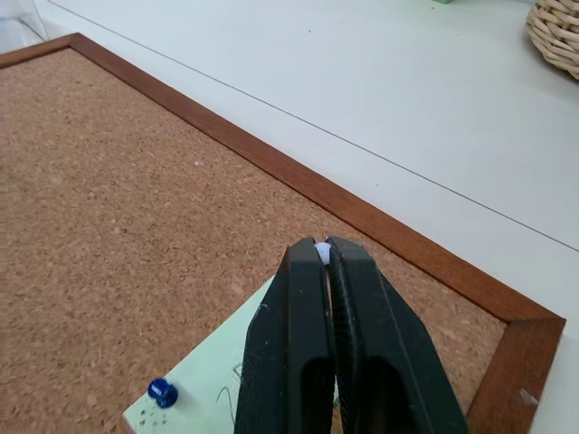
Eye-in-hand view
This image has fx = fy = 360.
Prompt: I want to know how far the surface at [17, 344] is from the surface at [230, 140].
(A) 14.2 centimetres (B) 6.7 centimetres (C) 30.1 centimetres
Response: (A) 14.2 centimetres

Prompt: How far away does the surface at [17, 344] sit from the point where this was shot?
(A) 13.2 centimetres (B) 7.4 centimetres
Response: (A) 13.2 centimetres

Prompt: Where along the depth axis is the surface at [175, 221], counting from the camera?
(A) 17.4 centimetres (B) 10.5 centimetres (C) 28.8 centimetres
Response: (A) 17.4 centimetres

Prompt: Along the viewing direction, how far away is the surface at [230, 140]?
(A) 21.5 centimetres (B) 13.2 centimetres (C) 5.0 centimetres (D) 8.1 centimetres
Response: (A) 21.5 centimetres

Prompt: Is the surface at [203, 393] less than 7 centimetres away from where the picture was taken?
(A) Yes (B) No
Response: (B) No

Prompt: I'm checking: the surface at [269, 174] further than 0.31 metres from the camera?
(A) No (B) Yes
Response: (A) No

